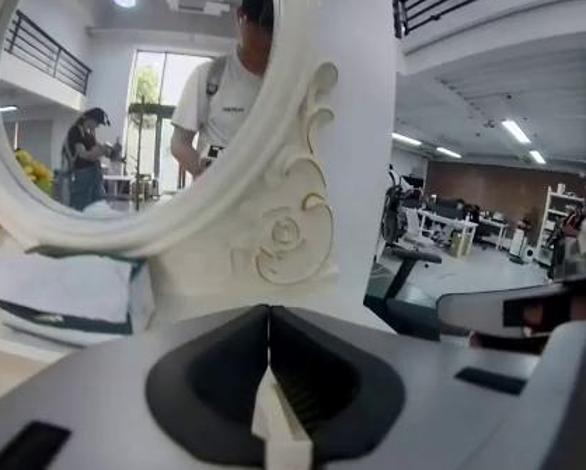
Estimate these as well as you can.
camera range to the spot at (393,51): 0.304 m
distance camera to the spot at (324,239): 0.305 m
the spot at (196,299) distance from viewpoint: 0.262 m
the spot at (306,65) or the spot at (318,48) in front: the spot at (306,65)
